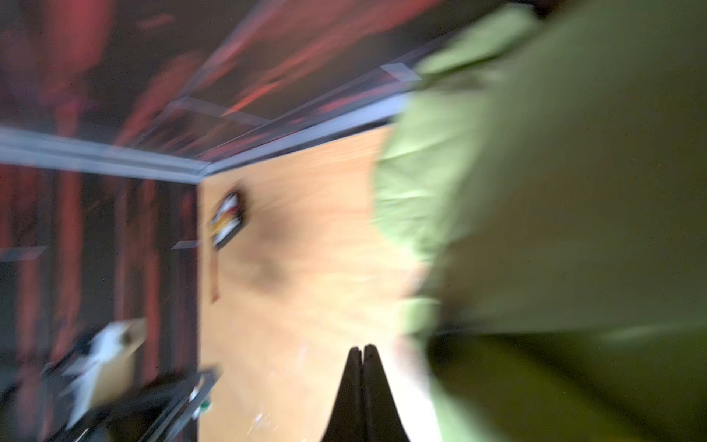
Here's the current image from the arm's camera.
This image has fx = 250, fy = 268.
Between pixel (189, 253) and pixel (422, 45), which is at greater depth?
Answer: Probably pixel (189, 253).
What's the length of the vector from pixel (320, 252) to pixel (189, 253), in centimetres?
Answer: Somewhere around 57.0 cm.
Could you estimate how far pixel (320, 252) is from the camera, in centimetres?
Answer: 34.9 cm, roughly.
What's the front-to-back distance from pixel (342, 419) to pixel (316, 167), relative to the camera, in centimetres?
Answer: It's 29.3 cm deeper.
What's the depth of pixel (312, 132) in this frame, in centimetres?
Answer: The depth is 36.3 cm.
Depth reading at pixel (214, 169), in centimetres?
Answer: I'd say 60.7 cm.
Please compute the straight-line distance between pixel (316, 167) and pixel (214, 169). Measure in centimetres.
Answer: I'd say 39.0 cm.
